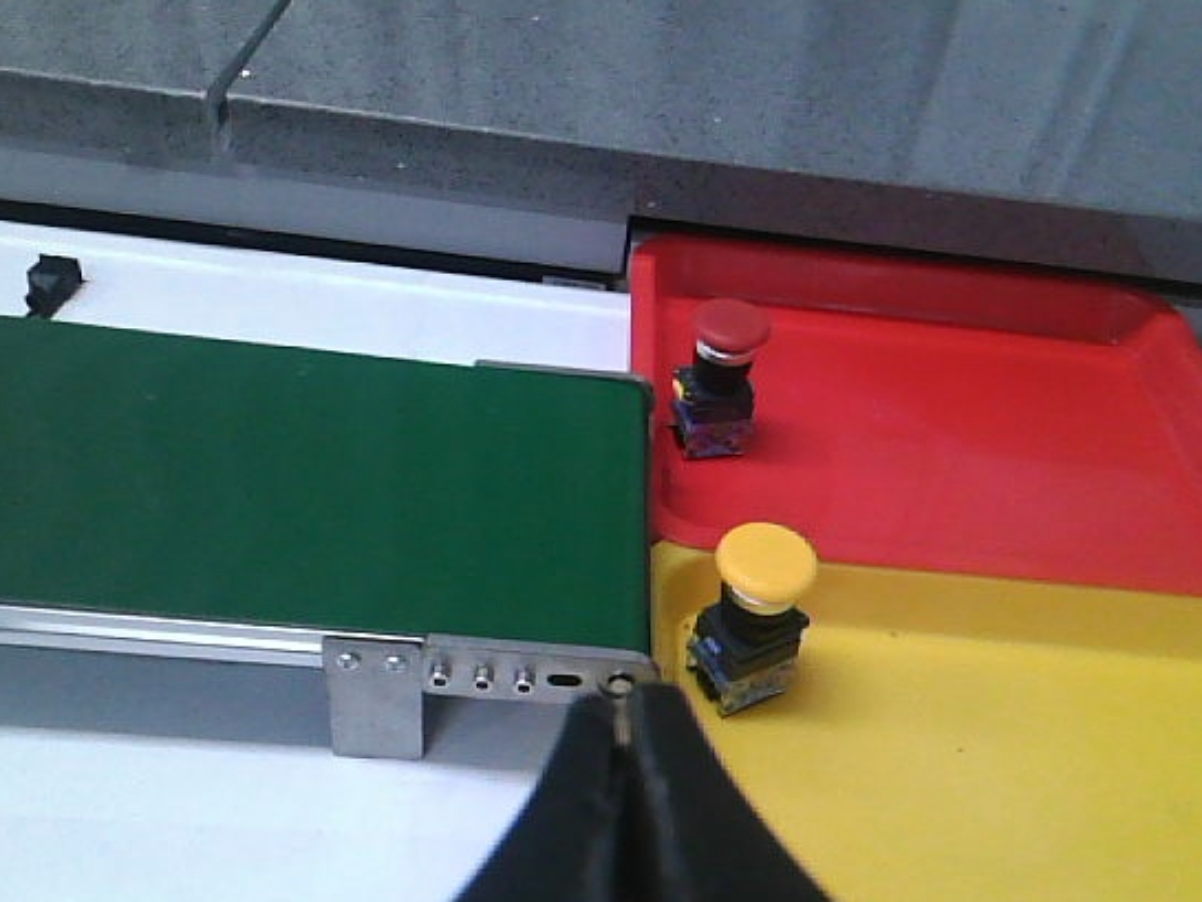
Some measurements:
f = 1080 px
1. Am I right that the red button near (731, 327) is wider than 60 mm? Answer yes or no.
No
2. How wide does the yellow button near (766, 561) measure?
36 mm
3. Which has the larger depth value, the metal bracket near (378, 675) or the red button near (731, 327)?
The red button
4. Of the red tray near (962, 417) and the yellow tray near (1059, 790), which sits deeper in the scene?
The red tray
